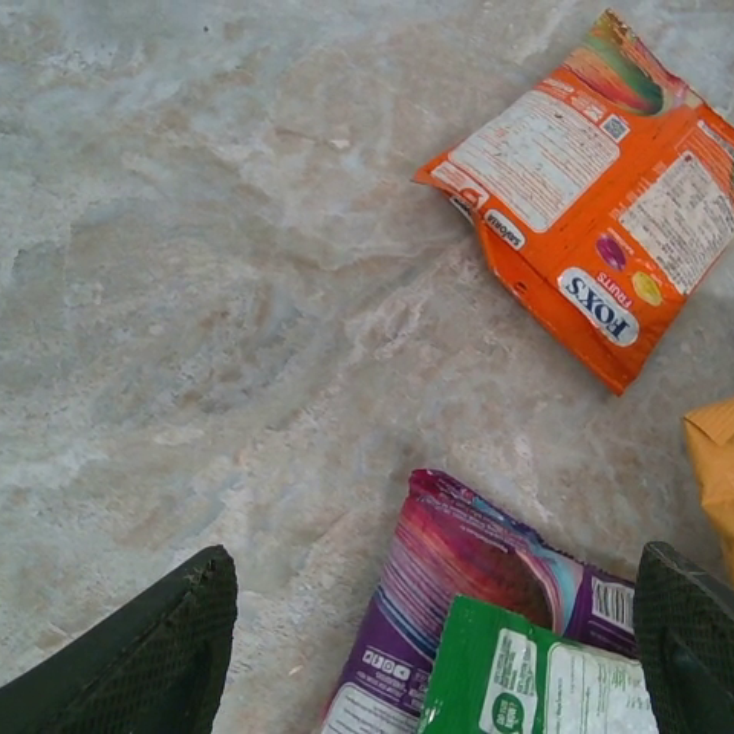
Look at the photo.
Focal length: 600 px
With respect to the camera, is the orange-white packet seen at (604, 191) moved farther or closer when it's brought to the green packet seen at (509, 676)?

closer

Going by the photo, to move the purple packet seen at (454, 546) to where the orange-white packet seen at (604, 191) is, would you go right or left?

right

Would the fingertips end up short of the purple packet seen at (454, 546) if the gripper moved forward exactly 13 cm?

no

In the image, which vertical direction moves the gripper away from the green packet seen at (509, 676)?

up

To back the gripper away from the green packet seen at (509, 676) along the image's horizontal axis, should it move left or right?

left

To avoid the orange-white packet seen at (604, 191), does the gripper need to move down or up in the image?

down

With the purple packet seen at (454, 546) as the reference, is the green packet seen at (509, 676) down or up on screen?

down

